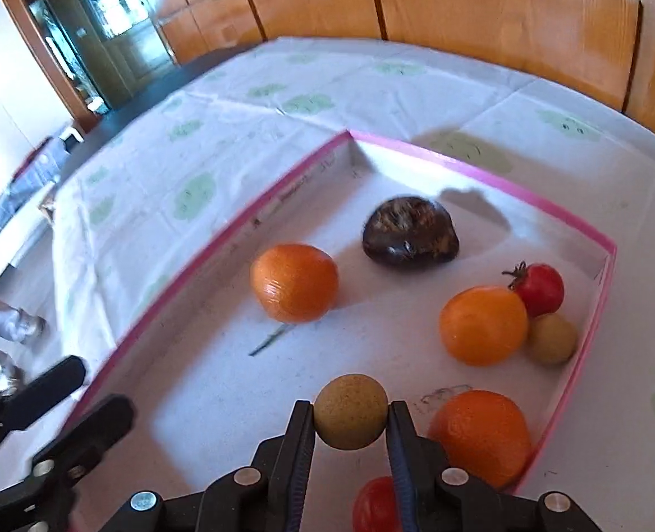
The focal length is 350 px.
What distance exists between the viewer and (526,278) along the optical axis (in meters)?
0.141

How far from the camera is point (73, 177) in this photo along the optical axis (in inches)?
19.52

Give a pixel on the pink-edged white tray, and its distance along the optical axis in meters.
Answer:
(590, 315), 0.126 meters

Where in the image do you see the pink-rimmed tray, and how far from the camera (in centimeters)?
(296, 183), 21.5 centimeters

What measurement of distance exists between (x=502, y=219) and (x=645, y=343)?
113 mm

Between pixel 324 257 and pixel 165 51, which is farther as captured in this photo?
pixel 165 51

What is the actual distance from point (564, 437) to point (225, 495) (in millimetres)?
143

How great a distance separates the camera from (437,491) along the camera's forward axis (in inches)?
2.61

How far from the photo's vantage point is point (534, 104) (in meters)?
0.267

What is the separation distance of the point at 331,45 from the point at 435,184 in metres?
0.422

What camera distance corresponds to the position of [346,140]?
0.749ft

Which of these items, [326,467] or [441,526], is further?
[326,467]

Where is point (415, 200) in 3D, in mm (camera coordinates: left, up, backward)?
(-46, 36, -177)

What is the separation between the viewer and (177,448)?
149mm

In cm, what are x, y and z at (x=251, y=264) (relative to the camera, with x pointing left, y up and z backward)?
(4.7, 0.2, -21.0)

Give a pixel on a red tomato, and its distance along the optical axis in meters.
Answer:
(377, 514), 0.097 meters

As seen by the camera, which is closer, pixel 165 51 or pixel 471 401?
pixel 471 401

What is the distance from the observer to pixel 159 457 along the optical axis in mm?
148

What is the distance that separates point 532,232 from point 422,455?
0.148 m

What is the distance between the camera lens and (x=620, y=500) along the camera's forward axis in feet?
0.280

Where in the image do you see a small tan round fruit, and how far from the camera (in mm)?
[350,411], 103 mm
